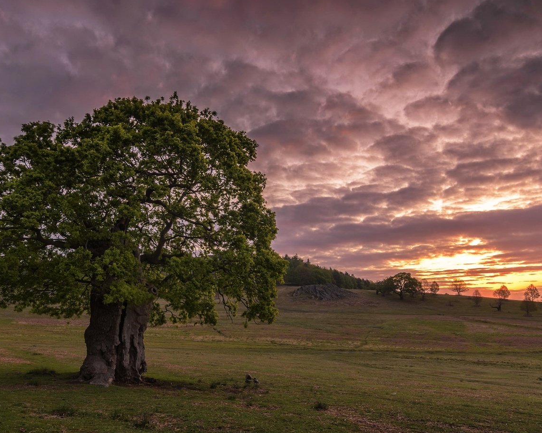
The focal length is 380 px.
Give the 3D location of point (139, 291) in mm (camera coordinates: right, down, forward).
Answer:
(-7593, 4345, 21774)

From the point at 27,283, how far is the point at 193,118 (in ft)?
50.0

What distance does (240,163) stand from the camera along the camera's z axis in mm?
29099

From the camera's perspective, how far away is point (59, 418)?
15757mm

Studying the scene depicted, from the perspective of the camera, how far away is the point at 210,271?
2457 centimetres

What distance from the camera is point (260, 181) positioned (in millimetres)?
29933

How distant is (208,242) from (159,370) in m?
14.9

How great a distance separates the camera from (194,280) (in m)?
23.6

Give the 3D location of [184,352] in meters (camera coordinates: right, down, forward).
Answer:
(-11.93, 18.84, 52.19)

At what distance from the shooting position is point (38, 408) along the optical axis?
17.5m

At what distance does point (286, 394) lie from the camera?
24.2 meters

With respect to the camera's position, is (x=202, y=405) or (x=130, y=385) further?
(x=130, y=385)

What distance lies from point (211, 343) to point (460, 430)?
56408 millimetres

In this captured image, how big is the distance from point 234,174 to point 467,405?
821 inches

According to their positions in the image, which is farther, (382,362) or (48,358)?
(382,362)

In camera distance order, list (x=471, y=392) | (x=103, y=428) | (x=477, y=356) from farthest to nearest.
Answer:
(x=477, y=356) > (x=471, y=392) > (x=103, y=428)

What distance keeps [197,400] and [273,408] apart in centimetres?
443

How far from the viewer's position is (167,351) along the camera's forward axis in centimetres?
5212

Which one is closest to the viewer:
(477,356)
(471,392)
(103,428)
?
(103,428)

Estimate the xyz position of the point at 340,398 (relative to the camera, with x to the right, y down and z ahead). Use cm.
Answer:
(445, 1157, 2404)

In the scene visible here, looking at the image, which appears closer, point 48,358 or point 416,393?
point 416,393

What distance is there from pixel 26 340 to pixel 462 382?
192 feet

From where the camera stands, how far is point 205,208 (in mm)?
25641
